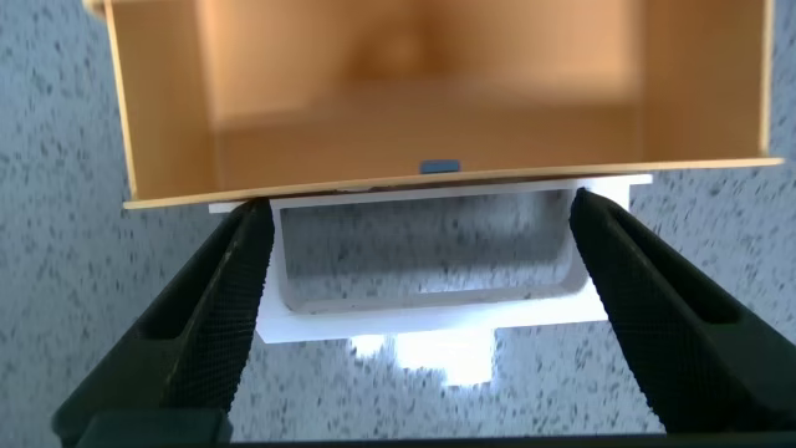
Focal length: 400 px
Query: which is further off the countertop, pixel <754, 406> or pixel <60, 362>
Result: pixel <754, 406>
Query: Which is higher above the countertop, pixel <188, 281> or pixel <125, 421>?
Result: pixel <125, 421>
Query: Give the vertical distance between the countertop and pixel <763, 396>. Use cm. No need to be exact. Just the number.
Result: 13
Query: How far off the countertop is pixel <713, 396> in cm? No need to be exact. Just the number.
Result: 13
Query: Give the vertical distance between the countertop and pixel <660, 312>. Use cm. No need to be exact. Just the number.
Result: 11
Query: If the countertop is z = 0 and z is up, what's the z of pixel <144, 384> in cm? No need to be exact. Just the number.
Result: 13
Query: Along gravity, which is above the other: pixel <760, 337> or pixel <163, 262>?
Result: pixel <760, 337>
